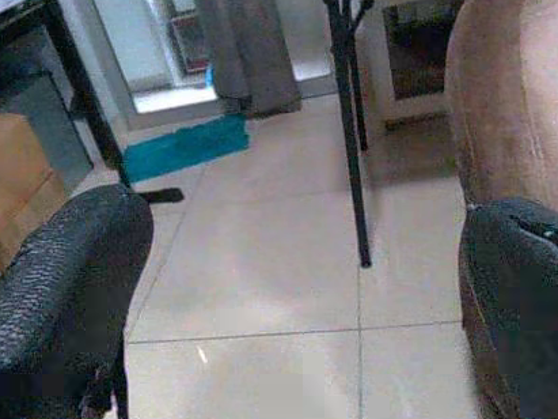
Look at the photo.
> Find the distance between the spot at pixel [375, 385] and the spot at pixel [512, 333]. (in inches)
40 inches.
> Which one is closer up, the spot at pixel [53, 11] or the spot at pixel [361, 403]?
The spot at pixel [361, 403].
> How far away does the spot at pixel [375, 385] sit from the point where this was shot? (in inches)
41 inches.
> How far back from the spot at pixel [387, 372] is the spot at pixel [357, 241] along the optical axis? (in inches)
8 inches.
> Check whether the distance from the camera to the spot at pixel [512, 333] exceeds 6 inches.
No.
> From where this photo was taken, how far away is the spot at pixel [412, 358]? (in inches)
42 inches.
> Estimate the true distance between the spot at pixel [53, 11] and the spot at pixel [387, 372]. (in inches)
55 inches.
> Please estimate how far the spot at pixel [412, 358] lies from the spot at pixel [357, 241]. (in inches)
12 inches.
